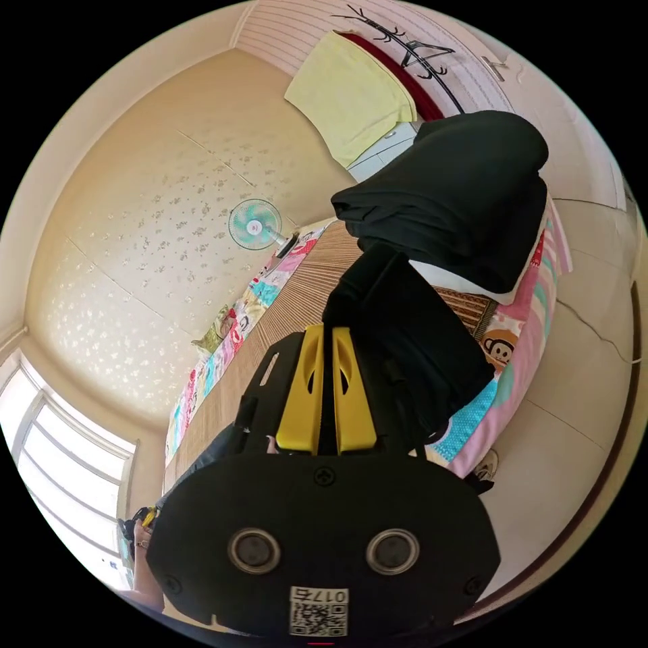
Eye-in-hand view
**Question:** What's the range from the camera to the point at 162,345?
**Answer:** 1250 mm.

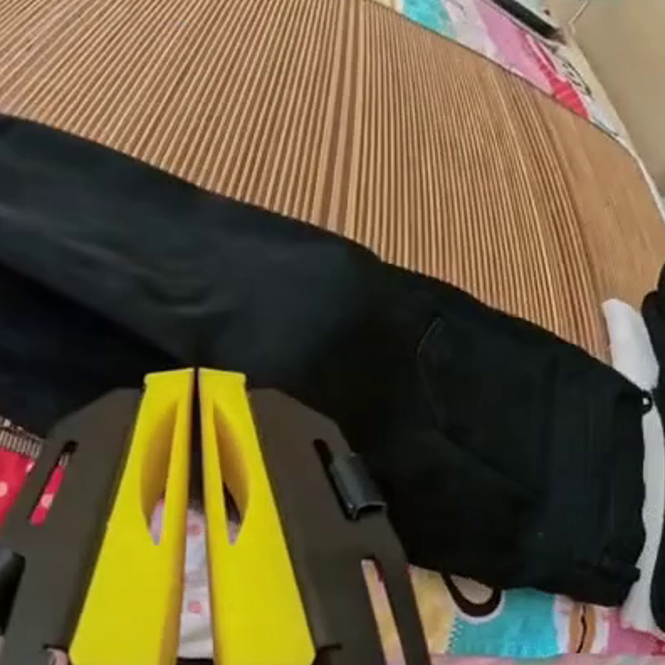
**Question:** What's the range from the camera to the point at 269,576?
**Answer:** 68 mm.

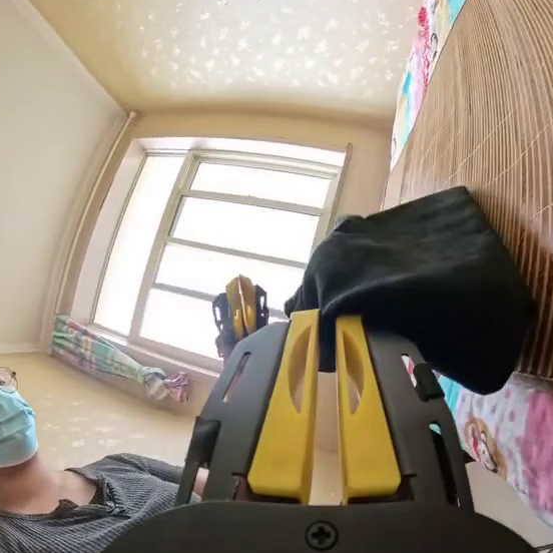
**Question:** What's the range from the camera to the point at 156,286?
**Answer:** 2178 mm.

